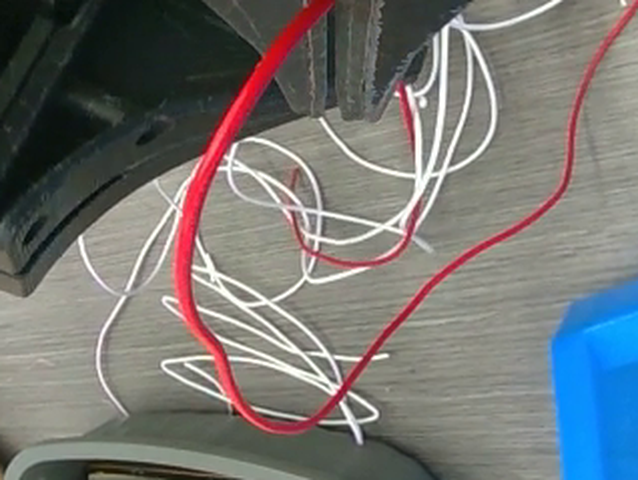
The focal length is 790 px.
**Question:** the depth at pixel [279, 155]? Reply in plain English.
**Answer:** The depth at pixel [279, 155] is 341 millimeters.

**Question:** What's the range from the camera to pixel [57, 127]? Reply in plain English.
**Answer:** By my estimate, pixel [57, 127] is 162 millimeters from the camera.

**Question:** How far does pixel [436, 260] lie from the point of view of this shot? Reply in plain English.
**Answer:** Measured from the camera, pixel [436, 260] is 323 millimeters away.

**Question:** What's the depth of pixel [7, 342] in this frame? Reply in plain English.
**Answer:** The distance from the camera to pixel [7, 342] is 481 millimeters.

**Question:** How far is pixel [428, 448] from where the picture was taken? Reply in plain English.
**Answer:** The camera sees pixel [428, 448] at a depth of 359 millimeters.

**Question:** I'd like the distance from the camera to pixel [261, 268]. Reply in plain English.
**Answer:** The estimated depth of pixel [261, 268] from the camera is 367 millimeters.

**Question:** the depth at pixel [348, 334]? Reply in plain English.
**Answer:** Along the camera's viewing axis, pixel [348, 334] is 357 millimeters out.

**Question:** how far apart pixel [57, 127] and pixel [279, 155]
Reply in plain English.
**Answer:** Measured point to point, pixel [57, 127] and pixel [279, 155] are 183 millimeters apart.

